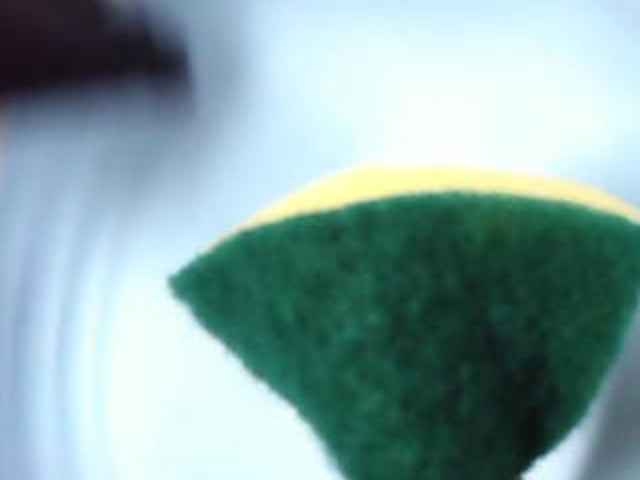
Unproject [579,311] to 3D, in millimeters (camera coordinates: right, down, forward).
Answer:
(30, 8, 102)

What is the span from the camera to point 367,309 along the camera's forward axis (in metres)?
0.103

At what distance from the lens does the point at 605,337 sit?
0.103m

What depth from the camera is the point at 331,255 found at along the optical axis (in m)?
0.104

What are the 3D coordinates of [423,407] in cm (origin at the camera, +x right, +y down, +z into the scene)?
(1.2, 1.9, 10.3)

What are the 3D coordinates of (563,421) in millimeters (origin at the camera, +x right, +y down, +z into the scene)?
(29, 22, 106)

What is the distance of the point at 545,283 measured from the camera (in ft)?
0.334

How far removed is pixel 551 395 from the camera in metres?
0.104

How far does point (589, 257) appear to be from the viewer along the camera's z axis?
0.332ft

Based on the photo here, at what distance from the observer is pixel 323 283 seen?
10.4 centimetres

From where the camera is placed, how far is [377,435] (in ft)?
0.345

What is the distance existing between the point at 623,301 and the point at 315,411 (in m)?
0.039

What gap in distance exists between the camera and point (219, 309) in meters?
0.107
